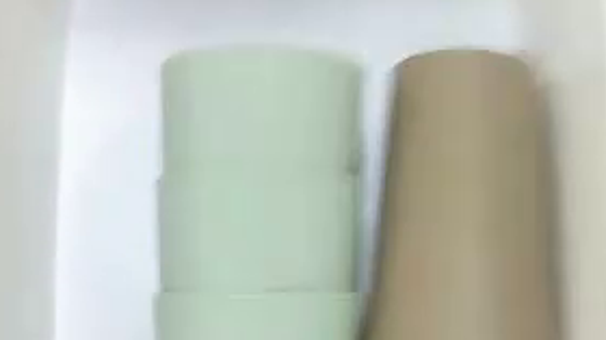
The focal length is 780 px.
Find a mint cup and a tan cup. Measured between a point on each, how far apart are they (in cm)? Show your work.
Mint cup: pixel (239, 228), depth ≈ 27.0 cm
Tan cup: pixel (464, 304), depth ≈ 27.8 cm
Gap in the image plane ≈ 8.4 cm
Depth gap = 27.8 - 27.0 = 0.8 cm
Straight-line distance = √(gap in the image plane² + depth gap²) = √(8.4² + 0.8²) = 8.4 cm
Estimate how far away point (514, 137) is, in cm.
29.2
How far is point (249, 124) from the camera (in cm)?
27.1
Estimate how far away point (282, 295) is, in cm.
27.0
